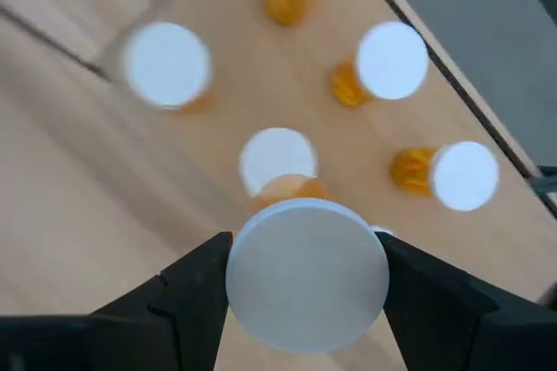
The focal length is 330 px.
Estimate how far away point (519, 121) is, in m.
1.265
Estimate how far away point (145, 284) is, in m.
0.069
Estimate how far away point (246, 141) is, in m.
0.262
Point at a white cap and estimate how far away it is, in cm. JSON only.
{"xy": [308, 269], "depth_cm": 8.8}
